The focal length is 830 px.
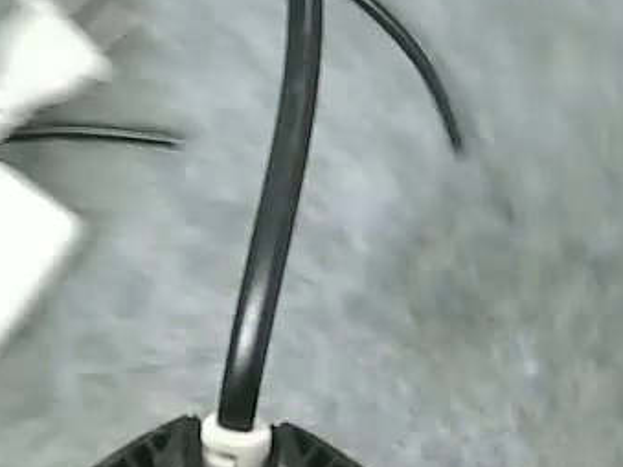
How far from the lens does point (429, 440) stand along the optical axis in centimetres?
23.5

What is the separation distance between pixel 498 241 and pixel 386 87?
5.3 centimetres

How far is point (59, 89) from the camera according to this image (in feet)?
0.745

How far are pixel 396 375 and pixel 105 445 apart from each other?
85 millimetres

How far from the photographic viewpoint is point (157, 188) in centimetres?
23.0

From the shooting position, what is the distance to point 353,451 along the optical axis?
0.768 feet

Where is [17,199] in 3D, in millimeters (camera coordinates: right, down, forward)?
(-74, -9, 210)

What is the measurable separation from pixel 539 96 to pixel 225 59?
87 millimetres

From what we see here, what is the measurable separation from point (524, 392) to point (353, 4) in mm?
118

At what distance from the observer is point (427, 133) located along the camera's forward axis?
234 millimetres

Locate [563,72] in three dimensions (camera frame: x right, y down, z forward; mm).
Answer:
(69, -44, 235)

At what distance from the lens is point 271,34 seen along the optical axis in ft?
0.757

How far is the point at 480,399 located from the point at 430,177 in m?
0.065

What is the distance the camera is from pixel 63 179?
0.229 metres

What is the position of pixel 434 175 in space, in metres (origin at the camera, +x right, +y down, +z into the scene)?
(0.034, -0.016, 0.234)

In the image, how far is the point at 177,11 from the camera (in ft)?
0.753

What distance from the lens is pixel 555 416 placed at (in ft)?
0.777
